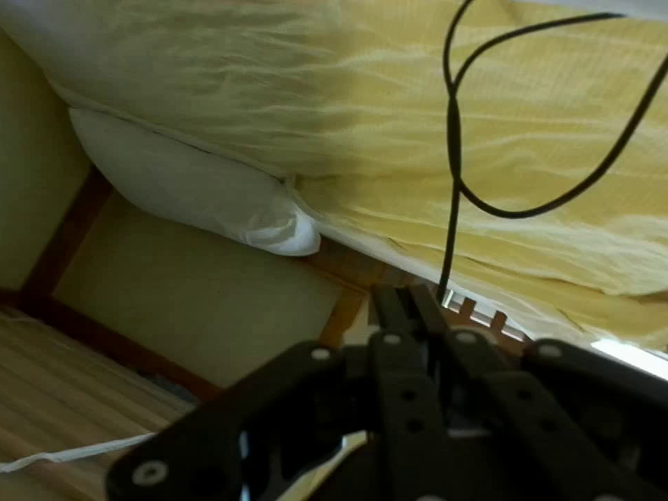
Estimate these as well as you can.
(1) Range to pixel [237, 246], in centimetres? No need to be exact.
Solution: ~154 cm
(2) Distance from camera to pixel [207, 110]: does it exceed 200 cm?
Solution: no
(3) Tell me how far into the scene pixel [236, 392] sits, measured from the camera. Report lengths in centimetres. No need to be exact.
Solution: ~11 cm
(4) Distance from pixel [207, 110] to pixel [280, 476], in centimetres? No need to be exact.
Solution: ~98 cm
